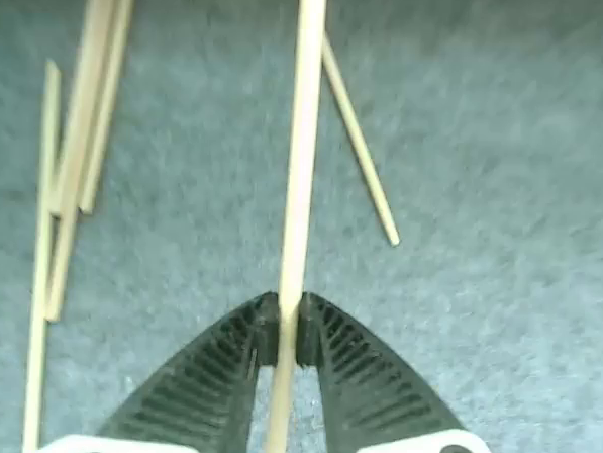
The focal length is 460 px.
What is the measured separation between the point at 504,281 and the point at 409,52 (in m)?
0.144

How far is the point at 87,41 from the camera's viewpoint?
0.262m

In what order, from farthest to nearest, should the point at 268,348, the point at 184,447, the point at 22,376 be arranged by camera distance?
the point at 22,376 → the point at 268,348 → the point at 184,447

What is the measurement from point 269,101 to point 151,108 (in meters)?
0.068

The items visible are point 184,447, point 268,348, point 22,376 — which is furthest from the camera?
point 22,376

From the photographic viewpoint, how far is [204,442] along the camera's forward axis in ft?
0.262

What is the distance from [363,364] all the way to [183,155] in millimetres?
193

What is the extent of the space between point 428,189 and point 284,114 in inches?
3.71

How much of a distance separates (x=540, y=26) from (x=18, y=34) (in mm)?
307

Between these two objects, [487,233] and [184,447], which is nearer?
[184,447]

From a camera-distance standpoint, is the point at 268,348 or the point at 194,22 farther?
the point at 194,22

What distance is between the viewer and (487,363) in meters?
0.252

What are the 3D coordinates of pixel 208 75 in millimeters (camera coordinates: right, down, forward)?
(-54, -88, 266)

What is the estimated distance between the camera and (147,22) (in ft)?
0.878

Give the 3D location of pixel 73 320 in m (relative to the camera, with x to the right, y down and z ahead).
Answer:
(-0.122, 0.050, 0.249)

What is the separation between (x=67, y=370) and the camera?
246 millimetres

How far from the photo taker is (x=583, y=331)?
25.6 centimetres

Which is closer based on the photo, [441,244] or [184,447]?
[184,447]

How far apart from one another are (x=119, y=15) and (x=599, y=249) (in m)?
0.307

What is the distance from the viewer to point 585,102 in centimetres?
27.0

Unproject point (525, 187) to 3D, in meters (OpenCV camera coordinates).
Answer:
(0.130, -0.023, 0.265)

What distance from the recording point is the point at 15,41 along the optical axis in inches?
10.36

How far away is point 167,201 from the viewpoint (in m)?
0.258
